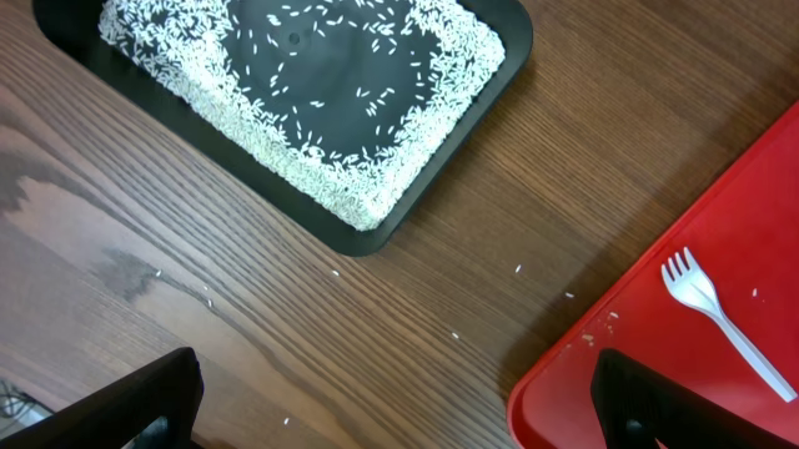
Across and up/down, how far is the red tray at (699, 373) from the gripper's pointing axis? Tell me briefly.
You'd move 9.1 inches right and 6.5 inches down.
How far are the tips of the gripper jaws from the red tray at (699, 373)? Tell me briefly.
Close to 12.8 inches.
